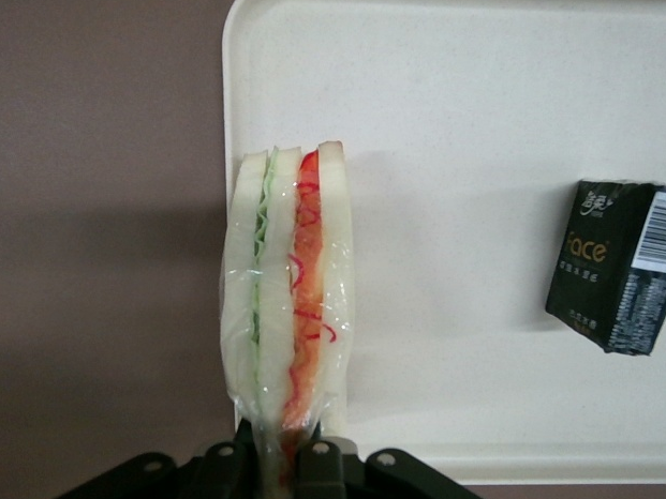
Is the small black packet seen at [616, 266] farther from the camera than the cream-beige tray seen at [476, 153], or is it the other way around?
cream-beige tray
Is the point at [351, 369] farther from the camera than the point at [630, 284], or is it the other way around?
point at [351, 369]
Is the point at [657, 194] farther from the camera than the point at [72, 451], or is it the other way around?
point at [72, 451]
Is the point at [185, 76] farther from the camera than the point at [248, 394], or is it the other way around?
point at [185, 76]
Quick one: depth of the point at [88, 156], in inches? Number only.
8.4
